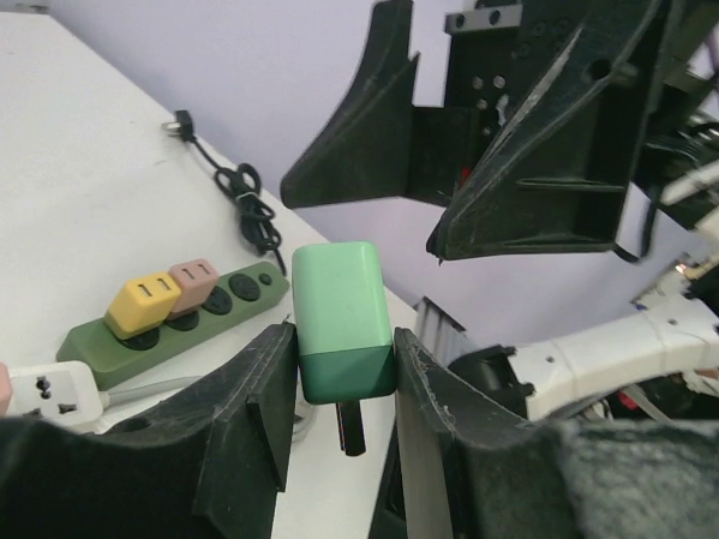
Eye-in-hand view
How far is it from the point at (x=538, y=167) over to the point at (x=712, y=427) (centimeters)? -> 14.2
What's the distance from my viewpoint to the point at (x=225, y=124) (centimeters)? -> 72.9
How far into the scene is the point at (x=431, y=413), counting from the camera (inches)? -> 3.1
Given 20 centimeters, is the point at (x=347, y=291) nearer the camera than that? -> Yes.
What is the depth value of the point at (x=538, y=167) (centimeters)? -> 16.1
